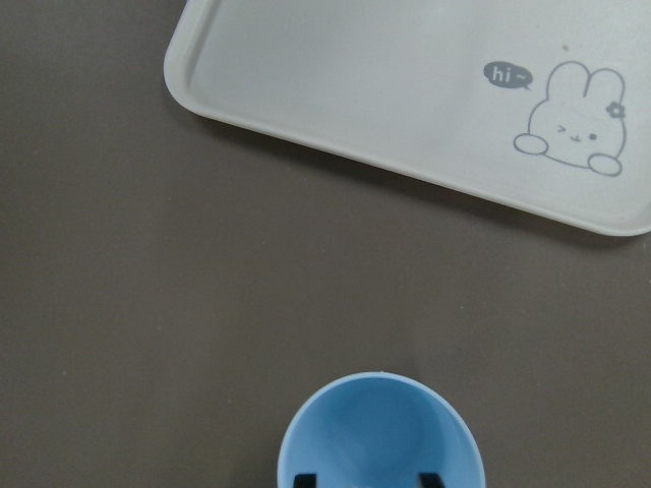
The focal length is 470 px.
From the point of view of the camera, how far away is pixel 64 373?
0.280 metres

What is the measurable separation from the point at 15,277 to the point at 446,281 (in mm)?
263

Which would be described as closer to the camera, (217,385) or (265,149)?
(217,385)

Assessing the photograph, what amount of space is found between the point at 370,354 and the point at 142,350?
0.134 m

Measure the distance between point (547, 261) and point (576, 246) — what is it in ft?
0.058

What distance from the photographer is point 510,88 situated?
10.91 inches

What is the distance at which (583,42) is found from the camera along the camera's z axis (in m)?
0.277

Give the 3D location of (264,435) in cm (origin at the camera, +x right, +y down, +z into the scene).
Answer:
(-3.4, 10.7, 26.1)

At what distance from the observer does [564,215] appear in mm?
256

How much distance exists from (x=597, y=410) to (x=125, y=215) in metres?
0.290

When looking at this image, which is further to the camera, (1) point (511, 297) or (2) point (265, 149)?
(2) point (265, 149)

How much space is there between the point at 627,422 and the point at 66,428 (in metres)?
0.310

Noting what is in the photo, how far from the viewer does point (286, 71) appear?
295 mm

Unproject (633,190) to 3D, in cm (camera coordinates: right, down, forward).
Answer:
(17.0, -2.9, 26.0)

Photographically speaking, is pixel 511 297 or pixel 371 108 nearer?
pixel 511 297

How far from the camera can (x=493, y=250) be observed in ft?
0.866

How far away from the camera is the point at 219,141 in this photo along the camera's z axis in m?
0.294

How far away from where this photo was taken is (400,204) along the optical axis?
0.900 ft

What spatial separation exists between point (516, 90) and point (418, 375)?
0.174 meters

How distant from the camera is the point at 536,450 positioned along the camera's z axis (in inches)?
9.65

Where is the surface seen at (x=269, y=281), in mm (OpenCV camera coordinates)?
(-34, 23, 276)
